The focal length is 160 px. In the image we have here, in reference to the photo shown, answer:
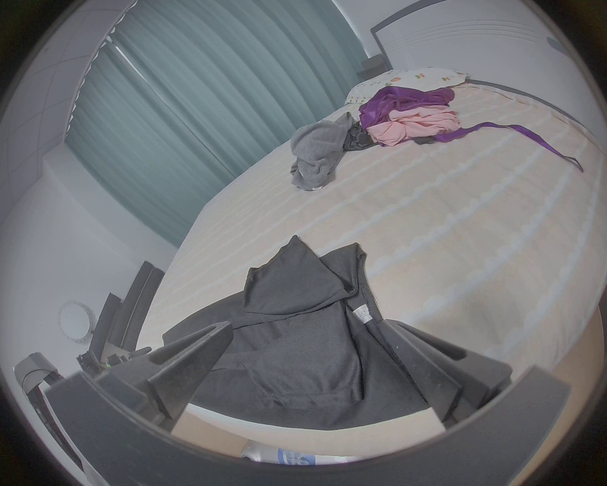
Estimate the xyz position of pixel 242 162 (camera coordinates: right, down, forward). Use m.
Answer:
(-0.612, -0.811, 1.489)

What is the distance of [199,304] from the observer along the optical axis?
40.0 centimetres

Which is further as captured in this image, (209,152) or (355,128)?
(209,152)

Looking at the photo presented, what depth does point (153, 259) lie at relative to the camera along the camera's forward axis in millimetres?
1949

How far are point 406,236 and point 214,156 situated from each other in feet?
5.956

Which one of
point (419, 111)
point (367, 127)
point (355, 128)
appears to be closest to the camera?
point (419, 111)

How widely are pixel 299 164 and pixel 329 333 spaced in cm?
39.7

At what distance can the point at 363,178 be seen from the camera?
12.98 inches

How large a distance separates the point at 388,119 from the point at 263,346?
1.793ft

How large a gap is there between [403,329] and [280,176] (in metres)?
0.648

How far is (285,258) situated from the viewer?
302 millimetres

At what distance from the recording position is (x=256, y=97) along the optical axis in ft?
3.573

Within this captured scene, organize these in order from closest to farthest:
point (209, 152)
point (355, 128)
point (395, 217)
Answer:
point (395, 217)
point (355, 128)
point (209, 152)

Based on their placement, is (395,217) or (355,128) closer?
(395,217)

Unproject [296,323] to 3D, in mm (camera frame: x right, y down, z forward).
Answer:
(-9, 108, 209)

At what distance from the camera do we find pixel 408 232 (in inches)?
8.04

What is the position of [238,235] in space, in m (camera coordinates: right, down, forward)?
(-0.205, -0.024, 0.501)

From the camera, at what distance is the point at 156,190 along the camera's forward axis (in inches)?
61.74

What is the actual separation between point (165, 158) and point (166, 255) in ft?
5.011

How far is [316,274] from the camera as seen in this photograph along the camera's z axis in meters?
0.239

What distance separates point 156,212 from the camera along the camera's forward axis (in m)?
1.795

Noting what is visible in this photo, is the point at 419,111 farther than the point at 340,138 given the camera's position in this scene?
No

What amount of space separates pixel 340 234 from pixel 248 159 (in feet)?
5.168
